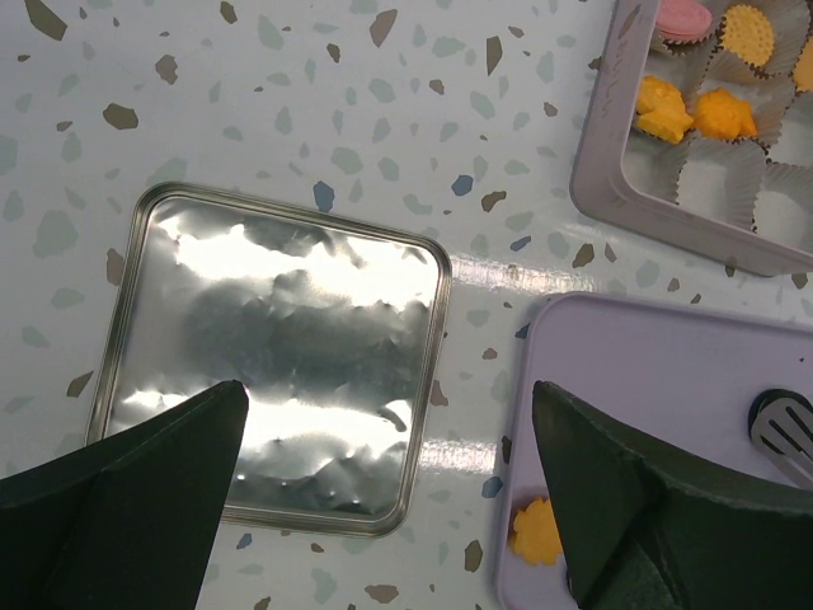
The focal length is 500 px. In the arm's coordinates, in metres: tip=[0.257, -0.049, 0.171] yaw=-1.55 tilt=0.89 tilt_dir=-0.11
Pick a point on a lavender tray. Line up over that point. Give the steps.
Lavender tray: at (678, 374)
Spot straight below the gripper: (355, 359)
Offset right in the picture ≈ 0.225 m
Offset up in the picture ≈ -0.013 m
Picture right, in the arm's axes = (cos(yaw), sin(yaw)) = (cos(-1.55), sin(-1.55)) = (0.021, -1.000)
Picture up, in the arm's axes = (-sin(yaw), cos(yaw)) = (1.000, 0.021)
Move = offset right · picture right + offset up · picture up = 0.225 · (0.021, -1.000) + (-0.013) · (1.000, 0.021) = (-0.008, -0.225) m
Target = tip + move = (0.257, -0.049) + (-0.008, -0.225) = (0.249, -0.274) m
Distance to move = √((-0.008)² + (-0.225)²) = 0.225 m
Lined up before moving (within 0.02 m)? 0.225 ≥ 0.02, so no
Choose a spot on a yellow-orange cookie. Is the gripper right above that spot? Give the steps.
Yellow-orange cookie: at (750, 31)
Spot straight below the gripper: (355, 359)
Offset right in the picture ≈ 0.269 m
Offset up in the picture ≈ 0.225 m
Picture right, in the arm's axes = (cos(yaw), sin(yaw)) = (cos(-1.55), sin(-1.55)) = (0.021, -1.000)
Picture up, in the arm's axes = (-sin(yaw), cos(yaw)) = (1.000, 0.021)
Move = offset right · picture right + offset up · picture up = 0.269 · (0.021, -1.000) + 0.225 · (1.000, 0.021) = (0.231, -0.264) m
Target = tip + move = (0.257, -0.049) + (0.231, -0.264) = (0.488, -0.313) m
Distance to move = √(0.231² + (-0.264)²) = 0.351 m
Lined up (within 0.02 m)? 0.351 ≥ 0.02, so no
